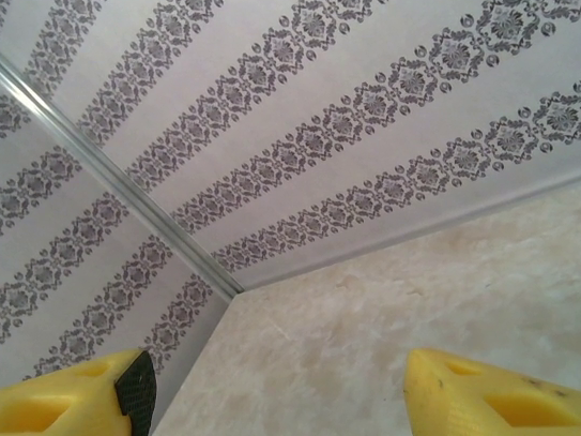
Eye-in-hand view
Range to pixel column 553, row 204 in metres? Number only.
Answer: 0.511
Tell me how far into the scene pixel column 568, row 327 sits, measured from the camera. [metres] Number only.
Answer: 0.388
What's the depth to pixel column 196, row 374 in metres? Number only.
Answer: 0.822
Tell me if pixel column 179, row 2 is farther away than pixel column 468, row 435.
Answer: yes
Estimate the camera's range to pixel column 522, row 359. [metres] Number only.
Answer: 0.395
Give the 3D distance separating pixel column 468, row 435 and pixel column 568, row 327. [metres] Number only.
Answer: 0.397
Please verify whether the lens is less than 0.25 m from pixel column 552, row 31.
Answer: no
